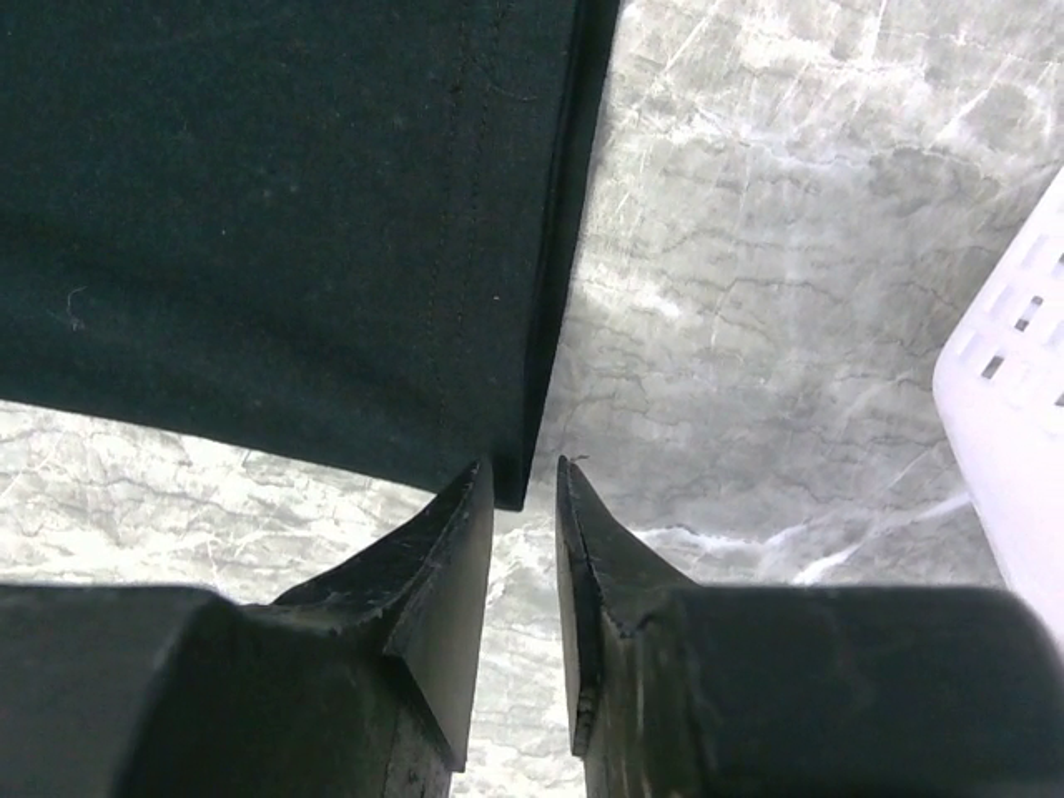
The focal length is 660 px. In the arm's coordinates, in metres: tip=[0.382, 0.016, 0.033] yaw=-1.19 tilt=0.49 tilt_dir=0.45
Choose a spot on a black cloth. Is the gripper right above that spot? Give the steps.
Black cloth: pixel (290, 220)
Where the gripper would land: (527, 440)
Offset right in the picture ~ -0.053 m
Offset up in the picture ~ 0.055 m
Picture right, in the arm's axes = (cos(yaw), sin(yaw)) = (cos(-1.19), sin(-1.19)) = (0.372, -0.928)
Picture up, in the arm's axes = (-sin(yaw), cos(yaw)) = (0.928, 0.372)
Move = offset right * picture right + offset up * picture up = -0.053 * (0.372, -0.928) + 0.055 * (0.928, 0.372) = (0.031, 0.070) m
Target = tip + move = (0.382, 0.016) + (0.031, 0.070) = (0.413, 0.086) m
Length of the move = sqrt(0.031**2 + 0.070**2) = 0.077 m
Lined up (within 0.02 m)? 0.077 >= 0.02, so no
